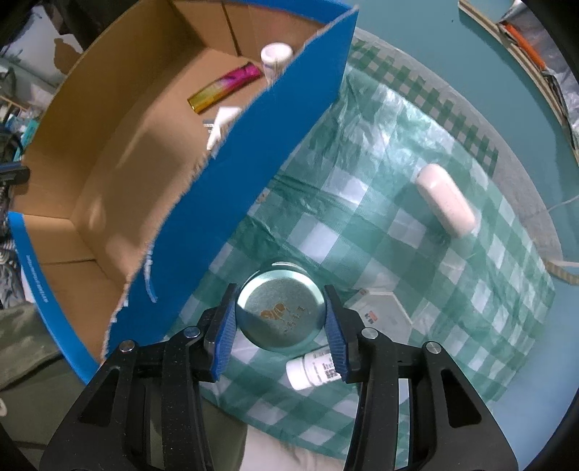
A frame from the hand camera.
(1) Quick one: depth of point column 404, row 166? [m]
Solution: 0.180m
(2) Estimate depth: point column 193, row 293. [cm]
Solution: 19.0cm
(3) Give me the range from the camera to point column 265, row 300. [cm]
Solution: 10.1cm
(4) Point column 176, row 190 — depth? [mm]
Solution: 194mm
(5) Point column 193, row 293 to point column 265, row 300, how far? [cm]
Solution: 11.8cm
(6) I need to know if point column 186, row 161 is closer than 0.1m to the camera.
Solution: No
